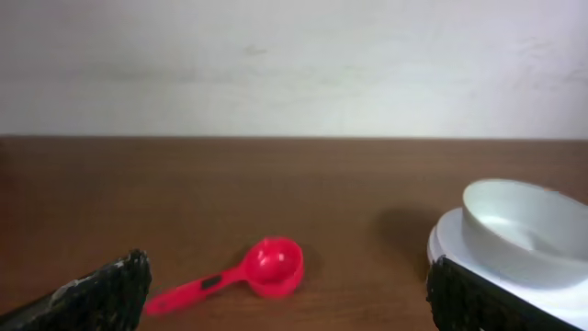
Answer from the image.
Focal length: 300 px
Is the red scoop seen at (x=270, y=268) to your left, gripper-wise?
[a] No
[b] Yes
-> b
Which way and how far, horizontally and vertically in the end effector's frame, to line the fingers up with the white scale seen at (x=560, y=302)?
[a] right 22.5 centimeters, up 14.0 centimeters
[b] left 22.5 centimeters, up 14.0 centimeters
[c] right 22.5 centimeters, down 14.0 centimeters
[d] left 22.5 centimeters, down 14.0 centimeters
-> c
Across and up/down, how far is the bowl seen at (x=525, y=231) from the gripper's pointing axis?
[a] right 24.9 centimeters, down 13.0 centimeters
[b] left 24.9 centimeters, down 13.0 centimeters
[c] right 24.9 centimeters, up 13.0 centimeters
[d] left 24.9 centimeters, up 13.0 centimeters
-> a
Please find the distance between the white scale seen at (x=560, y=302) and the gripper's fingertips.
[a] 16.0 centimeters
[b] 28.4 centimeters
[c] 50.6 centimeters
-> b
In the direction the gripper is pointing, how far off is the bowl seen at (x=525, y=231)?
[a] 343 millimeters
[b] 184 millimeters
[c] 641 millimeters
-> b
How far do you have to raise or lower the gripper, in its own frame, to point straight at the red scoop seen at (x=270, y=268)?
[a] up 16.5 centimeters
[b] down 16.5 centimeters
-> b
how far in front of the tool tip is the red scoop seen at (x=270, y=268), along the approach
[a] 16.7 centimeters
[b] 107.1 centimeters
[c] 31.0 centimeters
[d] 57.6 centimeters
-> a
